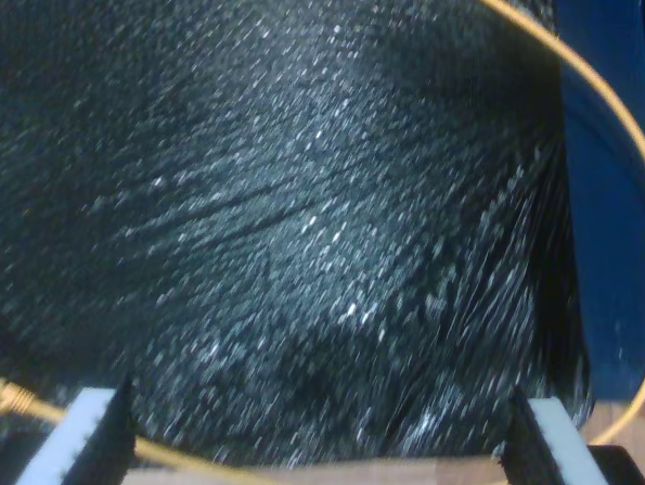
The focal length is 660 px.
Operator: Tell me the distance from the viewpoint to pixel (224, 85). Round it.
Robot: 42 cm
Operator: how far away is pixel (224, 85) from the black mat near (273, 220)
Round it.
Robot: 10 cm
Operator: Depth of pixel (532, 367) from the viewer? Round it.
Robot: 39 cm
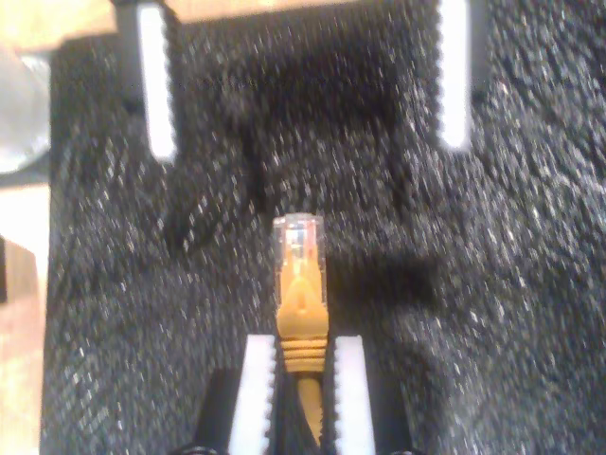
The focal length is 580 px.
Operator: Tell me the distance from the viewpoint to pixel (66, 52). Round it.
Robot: 51 cm
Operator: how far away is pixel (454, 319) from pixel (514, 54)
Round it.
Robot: 21 cm
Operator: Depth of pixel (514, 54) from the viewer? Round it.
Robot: 44 cm
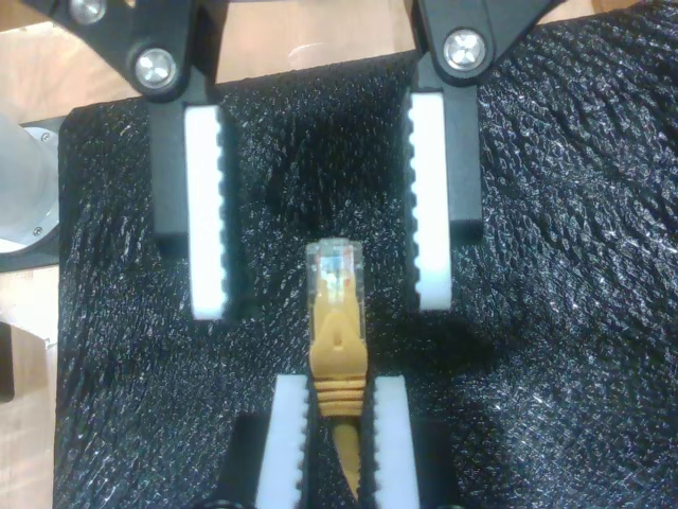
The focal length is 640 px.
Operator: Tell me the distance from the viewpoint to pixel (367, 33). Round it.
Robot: 62 cm
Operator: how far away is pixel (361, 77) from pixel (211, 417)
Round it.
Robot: 26 cm
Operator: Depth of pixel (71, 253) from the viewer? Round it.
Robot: 49 cm
